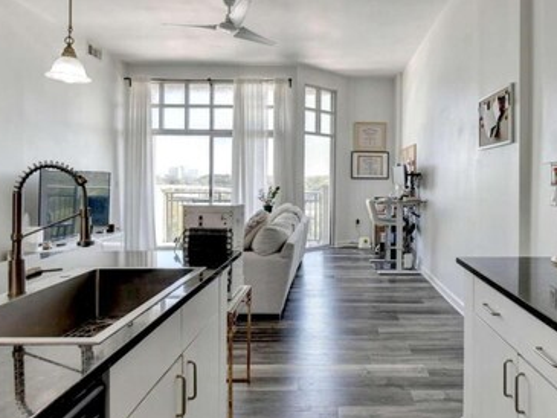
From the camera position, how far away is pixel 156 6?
4481 millimetres

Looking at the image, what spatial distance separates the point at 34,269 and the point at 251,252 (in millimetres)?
2299

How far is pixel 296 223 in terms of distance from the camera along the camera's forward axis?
4.95 m

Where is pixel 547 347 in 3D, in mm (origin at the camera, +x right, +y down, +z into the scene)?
(762, 388, 1164)

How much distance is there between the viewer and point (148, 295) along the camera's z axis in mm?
1753

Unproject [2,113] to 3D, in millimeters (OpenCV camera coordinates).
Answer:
(-2646, -943, 4332)

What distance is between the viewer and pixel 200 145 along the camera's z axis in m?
7.14

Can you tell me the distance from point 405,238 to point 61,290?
5.18 m

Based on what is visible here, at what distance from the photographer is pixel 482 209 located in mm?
3164

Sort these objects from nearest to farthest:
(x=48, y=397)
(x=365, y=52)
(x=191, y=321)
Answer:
1. (x=48, y=397)
2. (x=191, y=321)
3. (x=365, y=52)

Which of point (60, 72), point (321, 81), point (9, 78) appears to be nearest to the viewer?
point (60, 72)

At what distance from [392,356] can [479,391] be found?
123 cm

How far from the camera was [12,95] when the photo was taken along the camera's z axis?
447 centimetres

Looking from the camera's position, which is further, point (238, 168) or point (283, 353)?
point (238, 168)

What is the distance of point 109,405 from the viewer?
0.95 metres

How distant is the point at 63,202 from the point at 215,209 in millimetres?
3549

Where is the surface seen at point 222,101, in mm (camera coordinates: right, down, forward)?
(-908, -1803, 7042)

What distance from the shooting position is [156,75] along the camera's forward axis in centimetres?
699

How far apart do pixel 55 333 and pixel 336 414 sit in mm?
1447

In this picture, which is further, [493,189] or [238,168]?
[238,168]

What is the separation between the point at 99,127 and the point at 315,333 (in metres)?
4.59

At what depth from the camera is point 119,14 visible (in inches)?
188

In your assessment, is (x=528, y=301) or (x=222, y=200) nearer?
(x=528, y=301)
